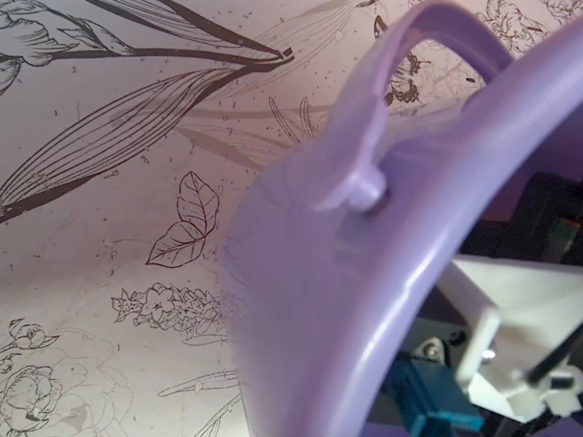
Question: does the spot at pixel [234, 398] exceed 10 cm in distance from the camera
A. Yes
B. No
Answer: A. Yes

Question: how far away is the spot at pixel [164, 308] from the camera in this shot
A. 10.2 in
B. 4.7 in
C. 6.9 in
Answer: A. 10.2 in

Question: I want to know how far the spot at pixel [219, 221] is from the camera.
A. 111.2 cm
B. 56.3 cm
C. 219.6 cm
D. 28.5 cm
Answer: D. 28.5 cm

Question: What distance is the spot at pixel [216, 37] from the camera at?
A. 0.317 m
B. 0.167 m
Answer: A. 0.317 m

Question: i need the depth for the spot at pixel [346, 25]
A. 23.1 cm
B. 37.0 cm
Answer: B. 37.0 cm

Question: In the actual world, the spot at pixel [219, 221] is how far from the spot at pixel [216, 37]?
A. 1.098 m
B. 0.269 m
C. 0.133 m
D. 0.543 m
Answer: C. 0.133 m

